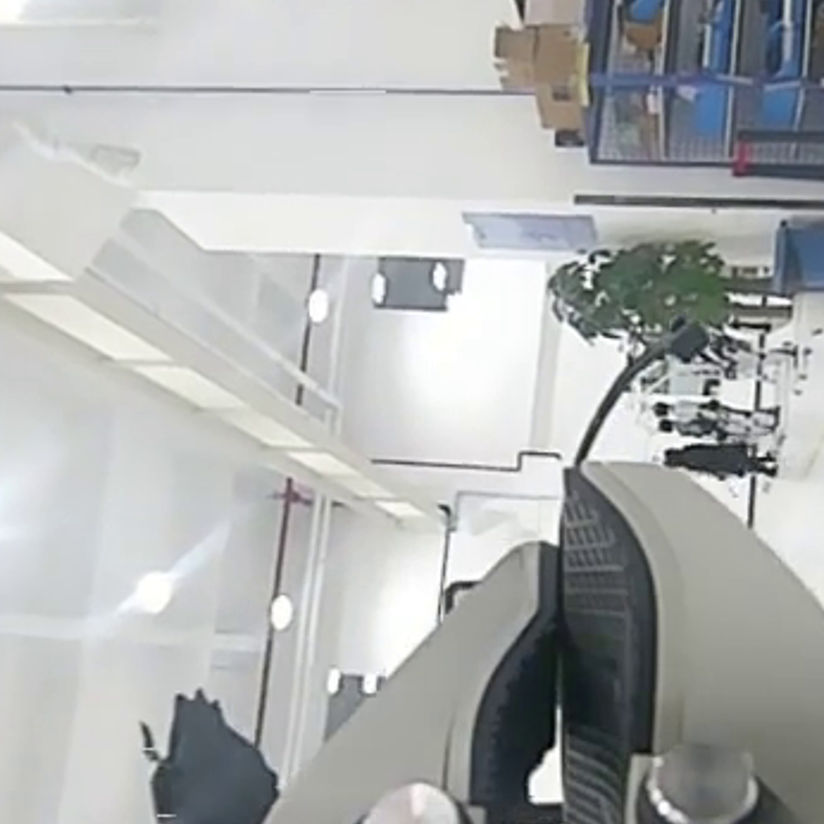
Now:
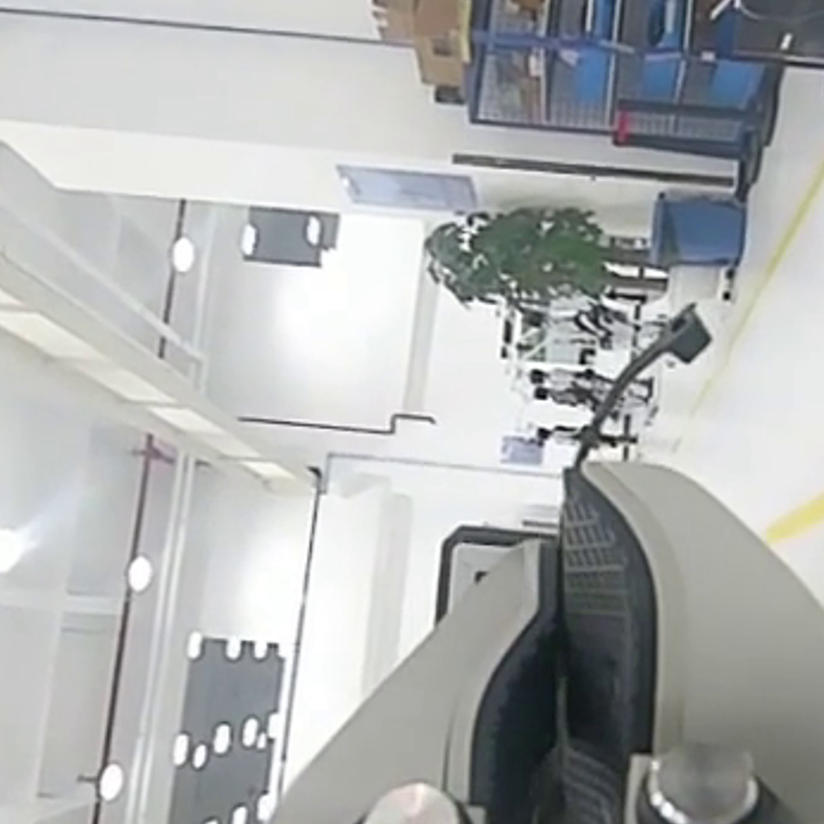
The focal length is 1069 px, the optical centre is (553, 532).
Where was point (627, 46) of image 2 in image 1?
[745, 78]
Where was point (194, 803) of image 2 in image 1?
out of view
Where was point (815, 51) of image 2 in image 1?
out of view
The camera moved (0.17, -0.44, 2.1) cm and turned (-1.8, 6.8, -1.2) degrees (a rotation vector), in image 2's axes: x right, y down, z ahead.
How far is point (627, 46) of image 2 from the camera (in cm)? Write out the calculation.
Match in image 1: (745, 78)
Lens distortion: small
Corrected for the turn = (745, 78) rotated by (1.8, -6.8, 1.2) degrees = (628, 48)
Parallax in y = 48 - 46 = 2 px, too small to triangulate
Depth ~ 455.4 cm
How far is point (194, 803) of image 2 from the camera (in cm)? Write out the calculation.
Match in image 1: out of view, so can't triangulate
Depth ~ 812.8 cm
